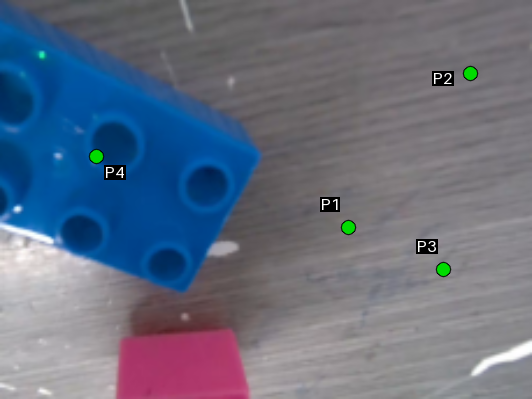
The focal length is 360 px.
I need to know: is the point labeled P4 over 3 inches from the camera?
No
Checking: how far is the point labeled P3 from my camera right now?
4.5 inches
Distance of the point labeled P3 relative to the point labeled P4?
3.9 inches
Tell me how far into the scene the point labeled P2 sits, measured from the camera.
3.6 inches
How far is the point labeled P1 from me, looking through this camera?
3.9 inches
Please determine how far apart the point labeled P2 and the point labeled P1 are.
1.6 inches
